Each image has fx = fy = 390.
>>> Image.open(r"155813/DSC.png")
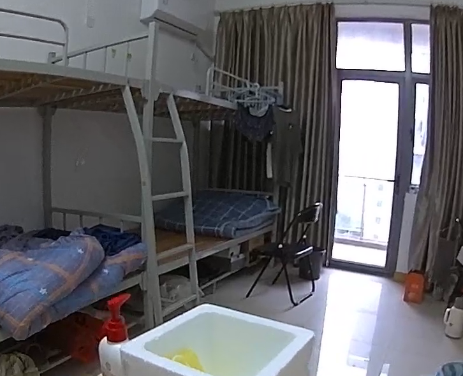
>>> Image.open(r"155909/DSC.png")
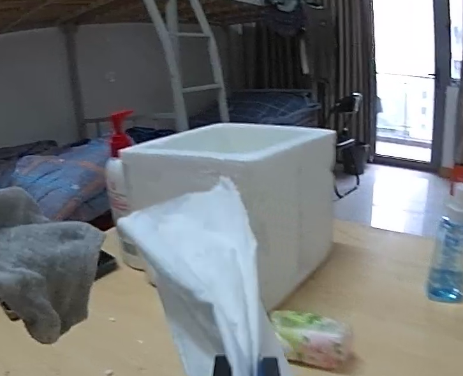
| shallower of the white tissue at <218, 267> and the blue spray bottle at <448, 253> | white tissue |
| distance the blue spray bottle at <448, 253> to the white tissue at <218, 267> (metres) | 0.32 |
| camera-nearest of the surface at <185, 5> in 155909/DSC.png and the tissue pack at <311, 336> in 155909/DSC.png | tissue pack at <311, 336> in 155909/DSC.png |
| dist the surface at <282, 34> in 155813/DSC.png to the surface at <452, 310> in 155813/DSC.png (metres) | 3.04 |
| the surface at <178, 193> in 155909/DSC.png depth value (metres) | 0.36 |
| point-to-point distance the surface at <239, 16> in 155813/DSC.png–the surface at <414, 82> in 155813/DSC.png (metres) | 1.96 |
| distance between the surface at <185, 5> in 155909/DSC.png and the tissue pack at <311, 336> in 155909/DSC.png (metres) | 2.43 |
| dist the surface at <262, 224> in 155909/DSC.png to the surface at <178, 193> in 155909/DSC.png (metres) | 0.08 |
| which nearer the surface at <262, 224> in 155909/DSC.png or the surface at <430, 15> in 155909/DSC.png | surface at <262, 224> in 155909/DSC.png |
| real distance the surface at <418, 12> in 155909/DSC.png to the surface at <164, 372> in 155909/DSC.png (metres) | 3.84 |
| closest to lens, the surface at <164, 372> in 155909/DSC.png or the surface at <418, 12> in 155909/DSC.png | surface at <164, 372> in 155909/DSC.png |
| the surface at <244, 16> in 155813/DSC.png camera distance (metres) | 4.03 |
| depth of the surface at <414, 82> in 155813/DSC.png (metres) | 3.42 |
